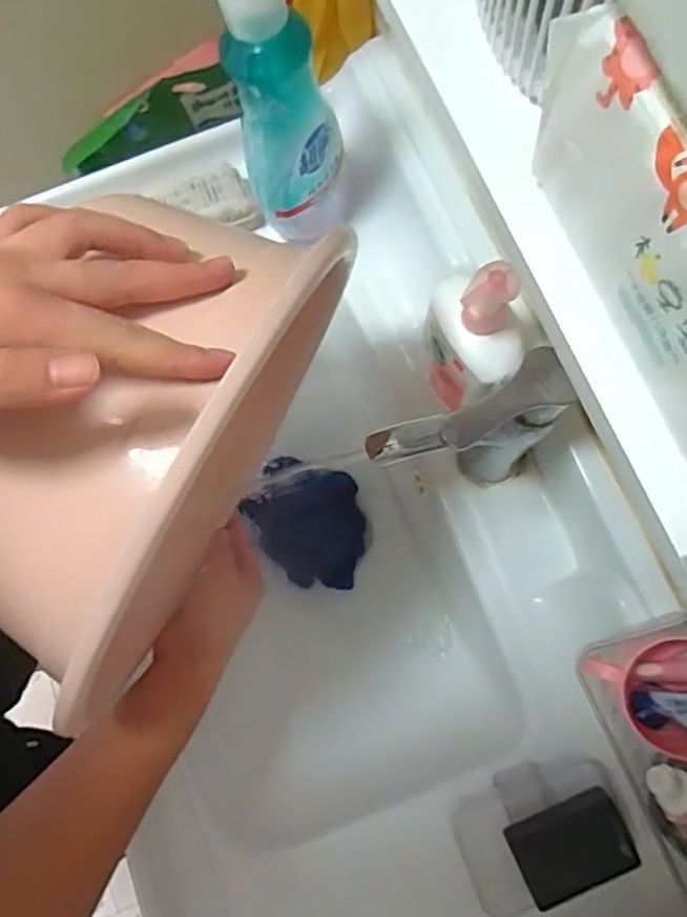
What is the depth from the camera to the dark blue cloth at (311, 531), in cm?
70.3
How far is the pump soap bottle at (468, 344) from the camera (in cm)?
53.0
